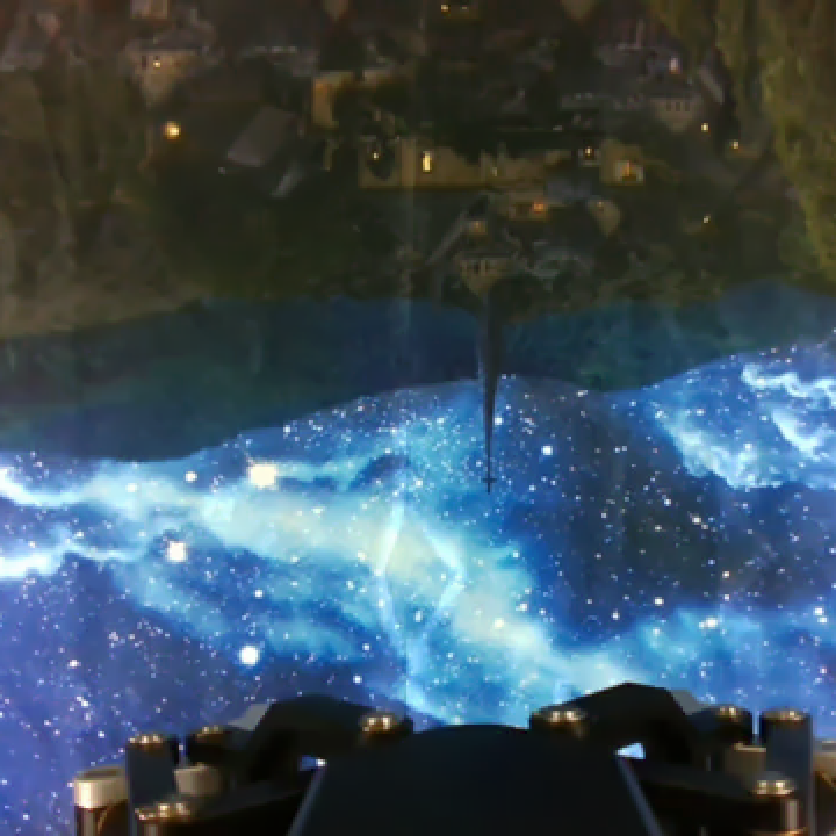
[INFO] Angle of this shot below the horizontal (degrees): 88 deg
